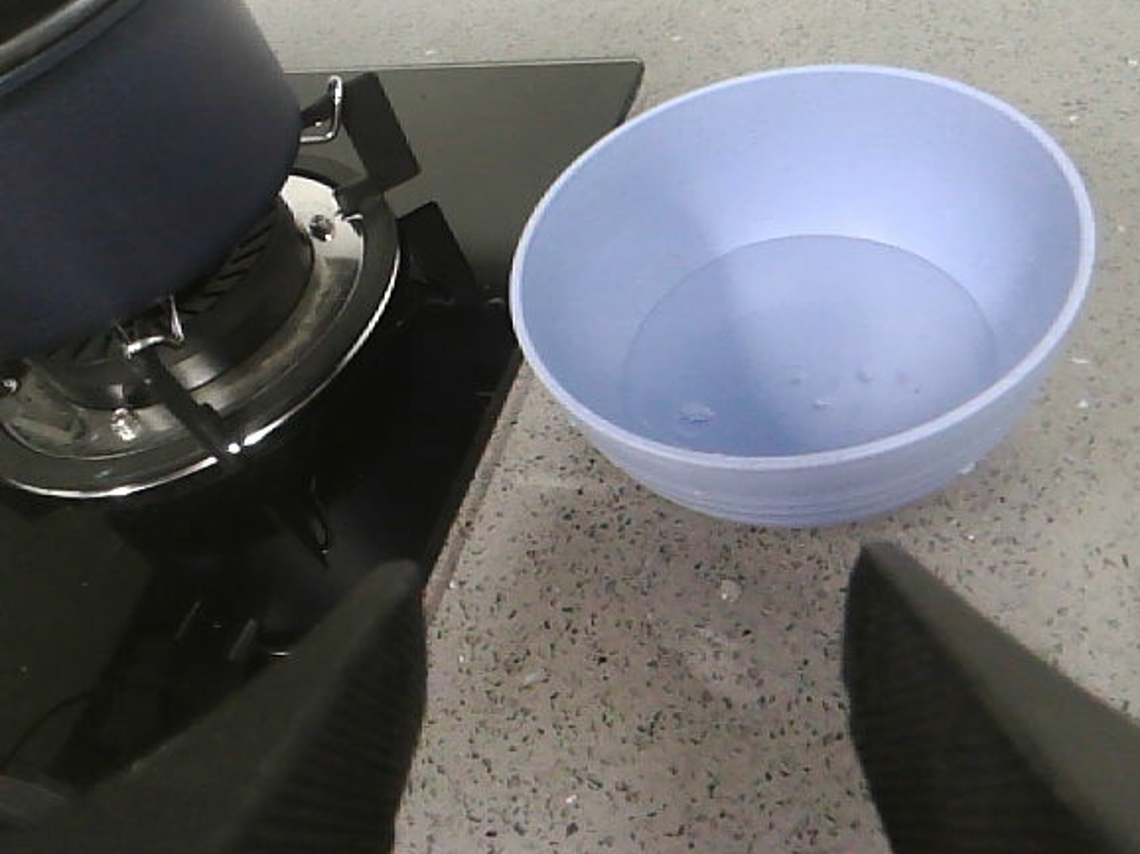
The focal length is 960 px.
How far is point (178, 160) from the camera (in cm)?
28.5
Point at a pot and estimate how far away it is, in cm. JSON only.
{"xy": [150, 125], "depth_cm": 27.5}
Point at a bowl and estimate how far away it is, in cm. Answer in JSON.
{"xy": [795, 292], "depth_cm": 31.9}
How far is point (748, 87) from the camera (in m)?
0.295
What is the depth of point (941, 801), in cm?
8.7
